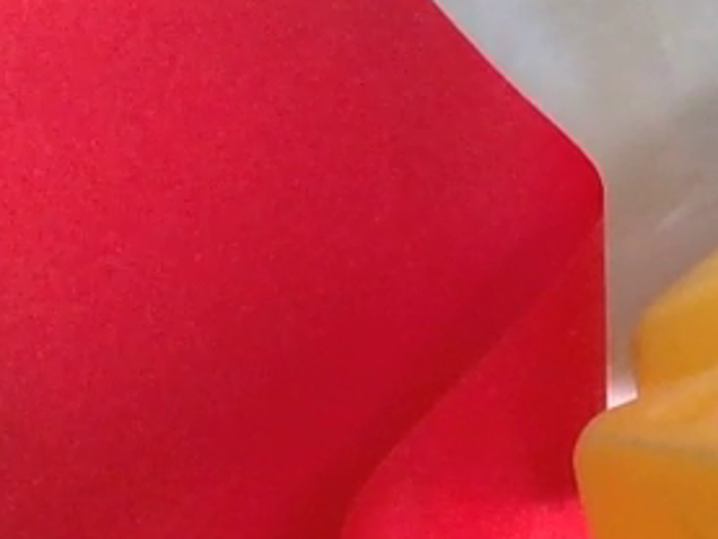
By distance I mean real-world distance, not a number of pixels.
Could you work out the distance between the spot at (16, 426) and the spot at (664, 200)? No need to be exact. My estimate is 74 mm.
How much distance separates the camera from the spot at (664, 200)? No need to be exact. Roughly 117 mm.
Need depth of the spot at (706, 257) from the camera. No need to be exact. 117 mm.
Estimate the camera's range to the spot at (644, 441). No need to be exact. 78 mm.
